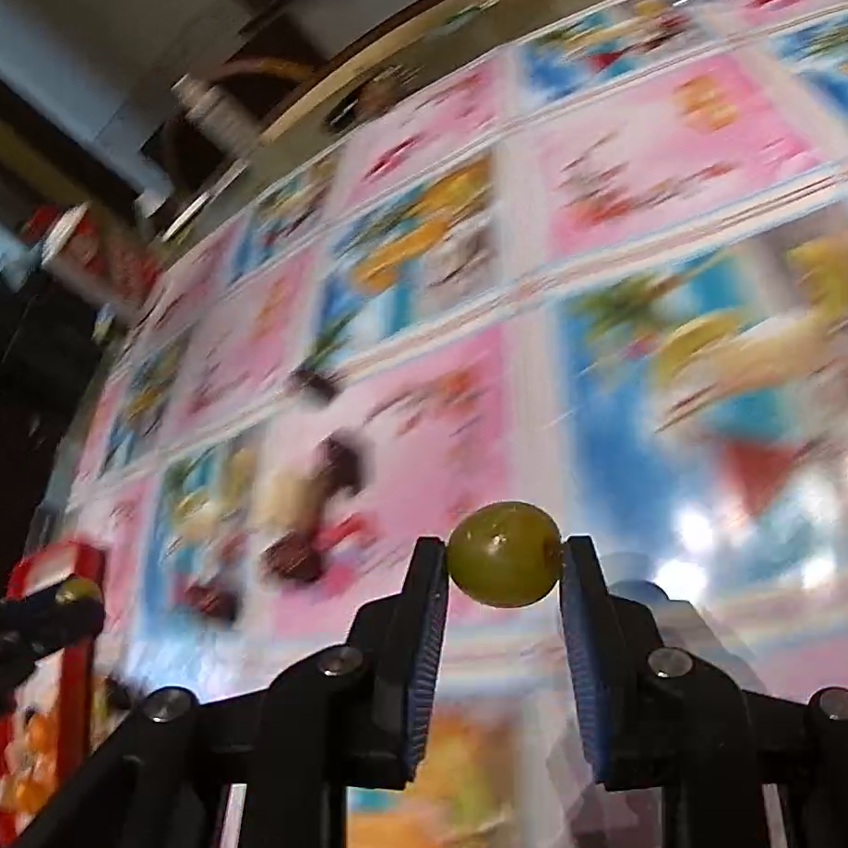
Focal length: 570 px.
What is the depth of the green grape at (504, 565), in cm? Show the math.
Real span ≈ 2.3 cm
Opposite edges: (504, 502), (504, 607)
Span in pixels = 607 - 502 = 105 px
Depth = focal length * real span / span in pixels = 570 * 2.3 / 105 = 12.5 cm
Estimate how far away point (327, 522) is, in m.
0.239
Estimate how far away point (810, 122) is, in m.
0.201
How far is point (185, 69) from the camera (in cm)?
133.3
